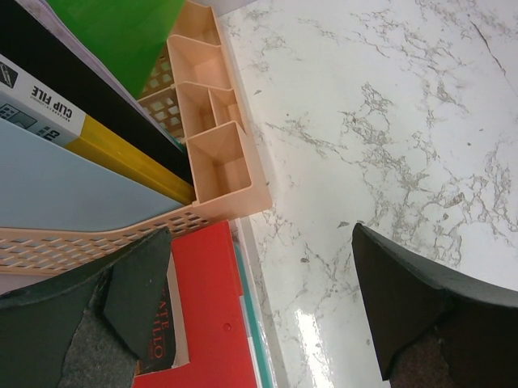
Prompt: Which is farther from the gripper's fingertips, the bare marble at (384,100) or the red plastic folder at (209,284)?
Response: bare marble

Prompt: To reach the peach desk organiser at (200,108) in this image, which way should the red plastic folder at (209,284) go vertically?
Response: up

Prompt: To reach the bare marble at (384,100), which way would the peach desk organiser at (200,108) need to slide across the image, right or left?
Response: right

